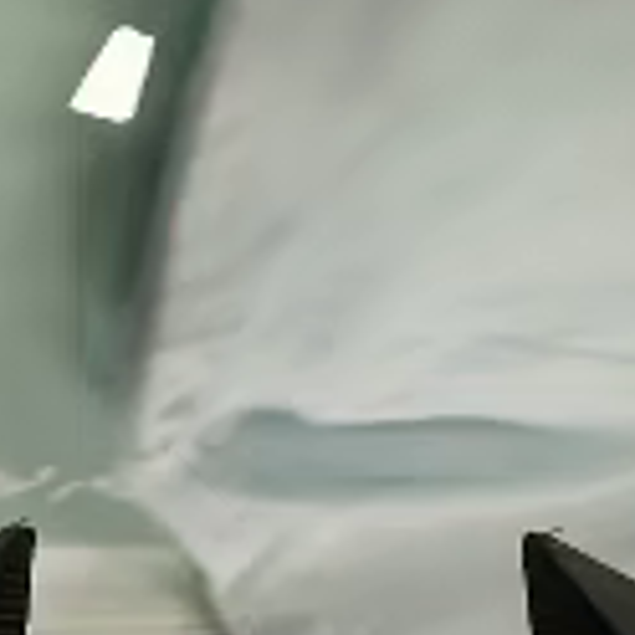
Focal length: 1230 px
- viewer distance to the point at x=386, y=550: 31.9 cm
- the point at x=186, y=110 depth estimate: 19.0 cm
- line length the point at x=340, y=504 to the point at x=186, y=110: 13.1 cm
- the point at x=340, y=504 camera range: 29.3 cm
- the point at x=422, y=550 / the point at x=366, y=514 distance: 3.2 cm
- distant one of the point at x=401, y=586, the point at x=325, y=483: the point at x=401, y=586
- the point at x=401, y=586 distance from the point at x=325, y=483: 7.0 cm
- distance from camera to the point at x=366, y=514: 30.1 cm
